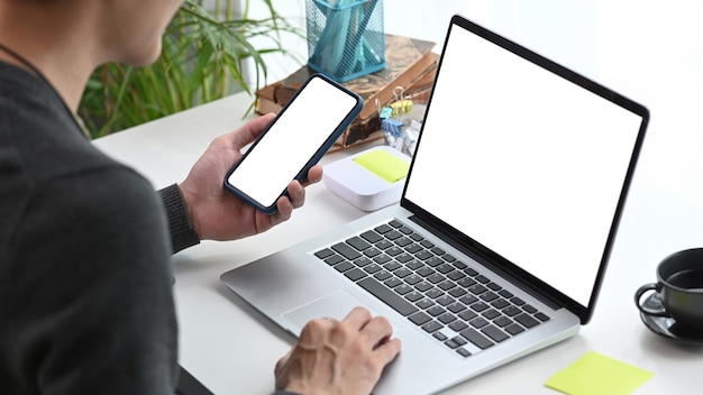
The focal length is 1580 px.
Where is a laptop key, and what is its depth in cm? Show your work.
Pixel: (387, 296)
Edges: (362, 279), (413, 312)
Apparent span = √((413 − 362)² + (312 − 279)²) = 61 px
True span ≈ 6.0 cm
Distance from the camera = focal length × true span ÷ apparent span = 1580 × 6.0 ÷ 61 = 155.4 cm
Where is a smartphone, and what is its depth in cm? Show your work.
Pixel: (293, 141)
Edges: (240, 198), (344, 88)
Apparent span = √((344 − 240)² + (198 − 88)²) = 151 px
True span ≈ 15.8 cm
Distance from the camera = focal length × true span ÷ apparent span = 1580 × 15.8 ÷ 151 = 165.3 cm
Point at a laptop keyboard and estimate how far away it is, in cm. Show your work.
Pixel: (431, 287)
Edges: (339, 242), (521, 332)
Apparent span = √((521 − 339)² + (332 − 242)²) = 203 px
True span ≈ 19.9 cm
Distance from the camera = focal length × true span ÷ apparent span = 1580 × 19.9 ÷ 203 = 154.9 cm
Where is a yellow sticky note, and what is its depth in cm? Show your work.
Pixel: (384, 165)
Edges: (355, 157), (407, 173)
Apparent span = √((407 − 355)² + (173 − 157)²) = 54 px
True span ≈ 6.1 cm
Distance from the camera = focal length × true span ÷ apparent span = 1580 × 6.1 ÷ 54 = 178.5 cm
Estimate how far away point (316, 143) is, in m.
1.645
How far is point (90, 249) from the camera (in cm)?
115.7
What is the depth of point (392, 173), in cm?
175.5
